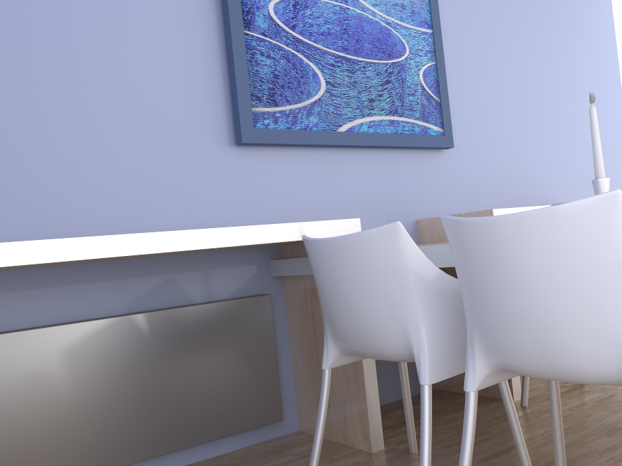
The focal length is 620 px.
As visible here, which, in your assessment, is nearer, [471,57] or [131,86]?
[131,86]

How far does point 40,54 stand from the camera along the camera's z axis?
2099 millimetres

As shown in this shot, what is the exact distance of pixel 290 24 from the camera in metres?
2.64

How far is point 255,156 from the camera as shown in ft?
8.42

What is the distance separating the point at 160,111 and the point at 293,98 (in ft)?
1.91

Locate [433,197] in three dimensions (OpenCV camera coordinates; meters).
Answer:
(0.62, -0.18, 3.17)

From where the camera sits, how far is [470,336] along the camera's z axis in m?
1.47

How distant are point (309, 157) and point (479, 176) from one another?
3.75 ft

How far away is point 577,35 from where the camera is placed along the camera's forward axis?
4110 millimetres

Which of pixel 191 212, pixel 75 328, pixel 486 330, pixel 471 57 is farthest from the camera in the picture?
pixel 471 57

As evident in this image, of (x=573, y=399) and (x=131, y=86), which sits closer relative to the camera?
(x=131, y=86)

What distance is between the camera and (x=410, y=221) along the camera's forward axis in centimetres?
306

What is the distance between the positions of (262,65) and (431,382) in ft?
4.98

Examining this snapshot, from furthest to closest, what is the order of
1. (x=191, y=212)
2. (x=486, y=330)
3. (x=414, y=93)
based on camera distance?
1. (x=414, y=93)
2. (x=191, y=212)
3. (x=486, y=330)

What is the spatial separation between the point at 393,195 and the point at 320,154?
465mm

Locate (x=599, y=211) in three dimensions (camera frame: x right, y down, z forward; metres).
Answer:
(0.53, -0.04, 1.15)

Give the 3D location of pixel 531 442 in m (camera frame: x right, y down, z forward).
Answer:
(0.76, 0.73, 2.14)

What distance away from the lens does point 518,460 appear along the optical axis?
78.3 inches

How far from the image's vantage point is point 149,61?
2326mm

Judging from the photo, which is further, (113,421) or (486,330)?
(113,421)

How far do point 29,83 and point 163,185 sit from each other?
1.85 feet

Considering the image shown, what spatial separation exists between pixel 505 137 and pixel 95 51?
7.63 feet

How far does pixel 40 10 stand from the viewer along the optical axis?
6.92 feet
